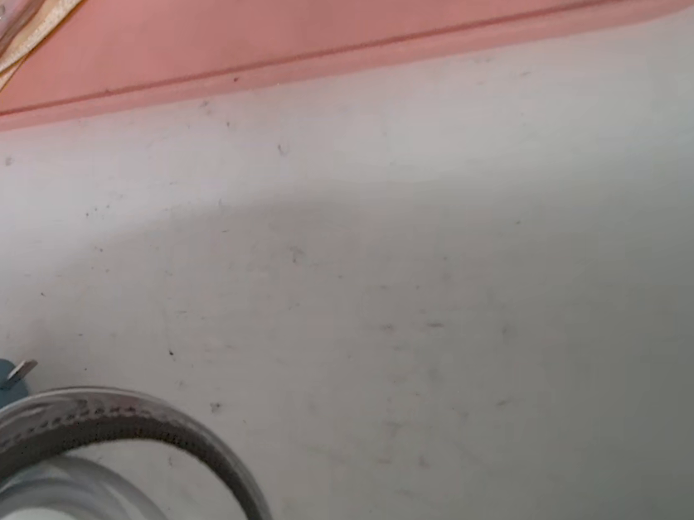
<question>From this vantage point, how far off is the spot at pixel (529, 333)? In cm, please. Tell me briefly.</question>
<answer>Looking through the camera, the spot at pixel (529, 333) is about 15.9cm away.</answer>
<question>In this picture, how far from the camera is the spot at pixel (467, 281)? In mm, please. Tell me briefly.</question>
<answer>Measured from the camera, the spot at pixel (467, 281) is 164mm away.</answer>
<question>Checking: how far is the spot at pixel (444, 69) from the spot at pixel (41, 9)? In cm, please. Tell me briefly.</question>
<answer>Going straight from the spot at pixel (444, 69) to the spot at pixel (41, 9) covers 15.6cm.</answer>
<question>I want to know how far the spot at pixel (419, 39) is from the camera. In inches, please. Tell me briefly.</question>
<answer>The spot at pixel (419, 39) lies at roughly 7.0in from the camera.</answer>
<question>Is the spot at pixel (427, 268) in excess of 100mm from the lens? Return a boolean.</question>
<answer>true</answer>
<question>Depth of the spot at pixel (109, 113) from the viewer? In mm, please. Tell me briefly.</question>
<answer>The camera is separated from the spot at pixel (109, 113) by 200mm.</answer>
